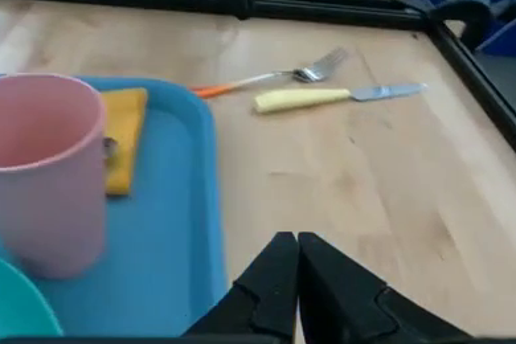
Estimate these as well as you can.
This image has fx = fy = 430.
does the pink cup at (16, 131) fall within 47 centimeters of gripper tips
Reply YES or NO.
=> YES
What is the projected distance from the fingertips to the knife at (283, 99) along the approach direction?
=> around 34.0 centimeters
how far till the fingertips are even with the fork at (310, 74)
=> around 40.3 centimeters
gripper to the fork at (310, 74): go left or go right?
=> right
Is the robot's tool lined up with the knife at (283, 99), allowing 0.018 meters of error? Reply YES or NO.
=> NO
